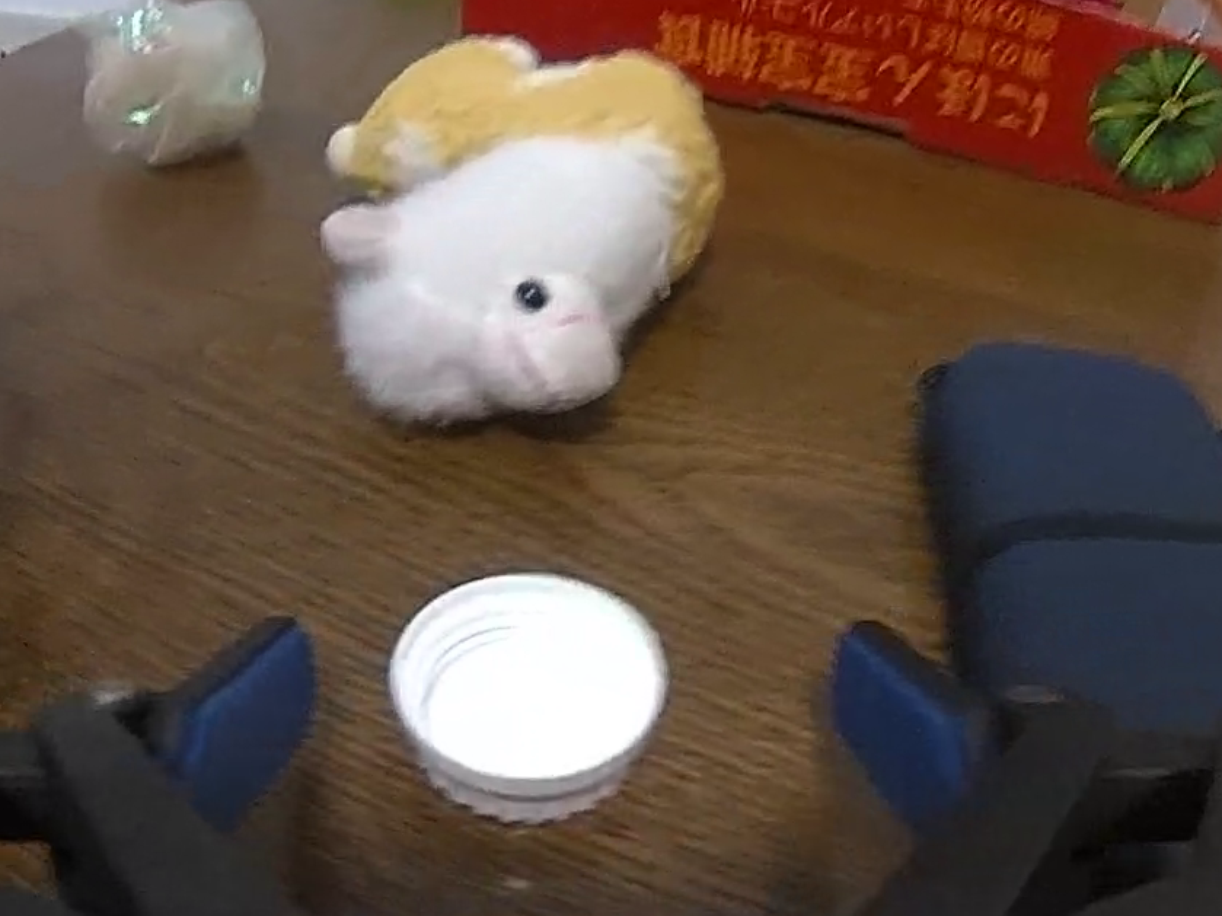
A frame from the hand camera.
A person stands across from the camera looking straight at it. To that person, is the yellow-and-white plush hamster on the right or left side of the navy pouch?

right

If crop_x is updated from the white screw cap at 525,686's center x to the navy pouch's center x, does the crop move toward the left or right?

right

